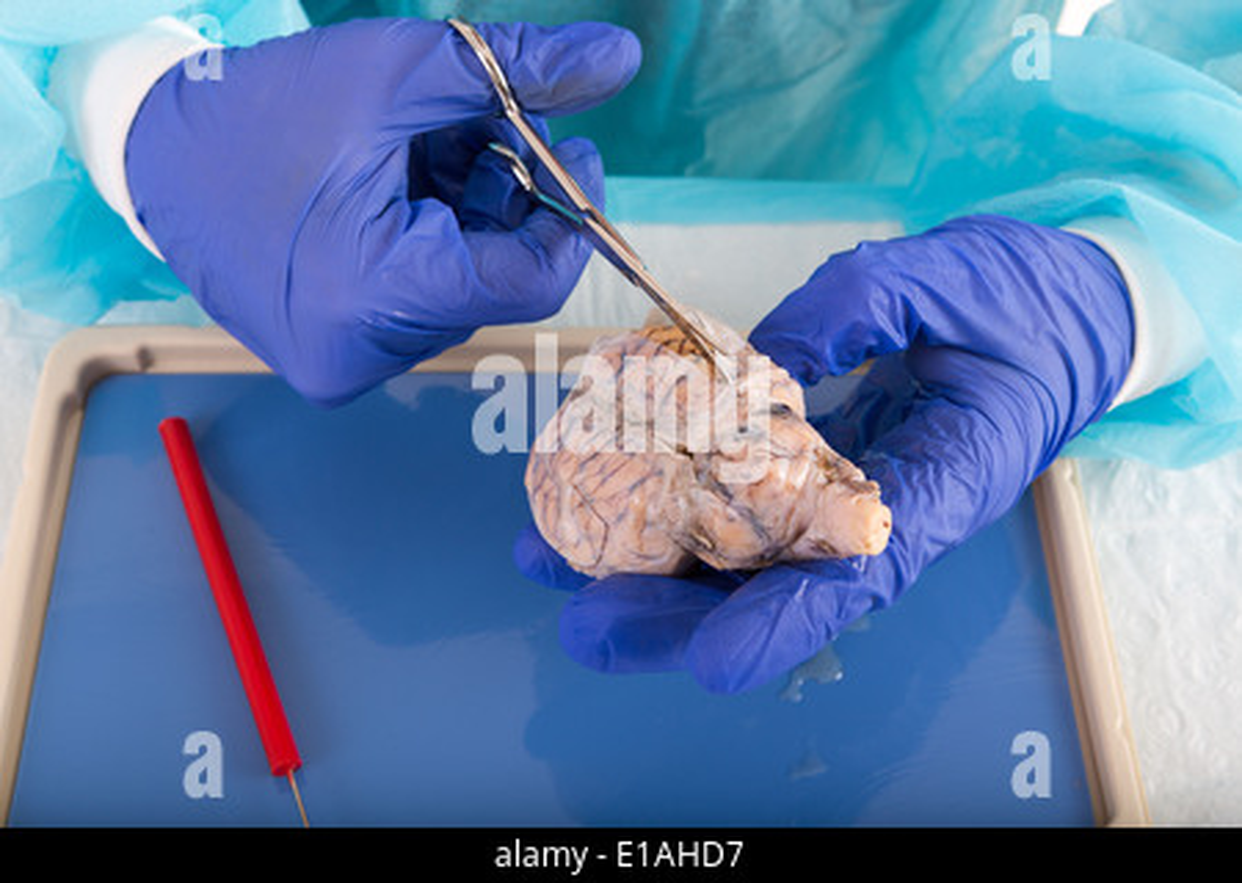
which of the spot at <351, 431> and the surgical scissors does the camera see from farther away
The spot at <351, 431>.

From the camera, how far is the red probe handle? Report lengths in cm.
Approx. 52.2 centimetres.

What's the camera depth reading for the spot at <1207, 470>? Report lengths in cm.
Approx. 56.9 centimetres.

